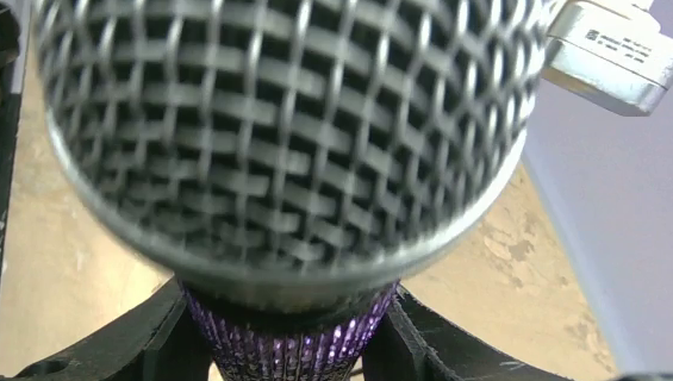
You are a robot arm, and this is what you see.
1. Could you check if the surface at <129, 257> is closer to the camera than 0.22 m?
No
2. Give me the range from the camera to the surface at <544, 239>.
0.756 m
3. the depth at the surface at <592, 372>?
0.658 m
4. Which of these two is further from the camera: the surface at <75, 149>, the surface at <5, 182>?
The surface at <5, 182>
5. Which one's further back, the surface at <665, 111> or the surface at <189, 219>?
The surface at <665, 111>
6. The surface at <592, 372> to the surface at <665, 111>, how far?
0.337 m
